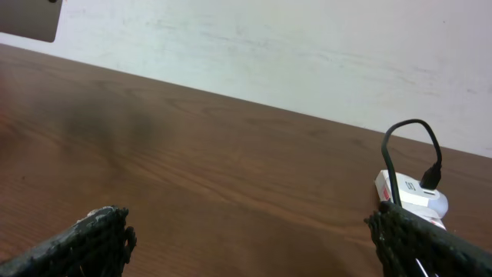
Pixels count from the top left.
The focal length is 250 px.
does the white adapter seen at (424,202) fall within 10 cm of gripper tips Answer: no
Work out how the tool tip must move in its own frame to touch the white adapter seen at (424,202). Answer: right: 22.4 cm / down: 13.0 cm / forward: 17.6 cm
